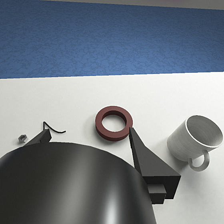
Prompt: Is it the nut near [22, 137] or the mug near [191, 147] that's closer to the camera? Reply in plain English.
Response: It looks like the mug is nearer.

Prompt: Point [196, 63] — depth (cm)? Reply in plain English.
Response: It's about 210.9 cm away.

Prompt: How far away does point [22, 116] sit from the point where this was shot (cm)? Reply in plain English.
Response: The camera is 39.9 cm from point [22, 116].

